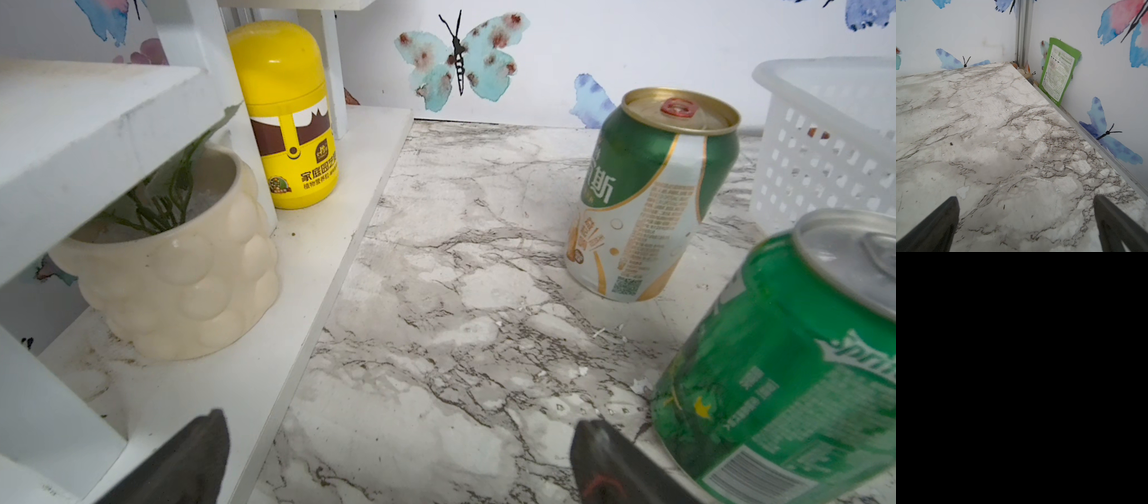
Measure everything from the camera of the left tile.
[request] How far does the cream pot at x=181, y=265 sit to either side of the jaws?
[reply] left by 9.9 cm
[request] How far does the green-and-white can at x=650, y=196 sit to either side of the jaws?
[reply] right by 13.1 cm
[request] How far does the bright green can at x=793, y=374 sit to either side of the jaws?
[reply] right by 12.8 cm
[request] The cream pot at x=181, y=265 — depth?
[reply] 17.1 cm
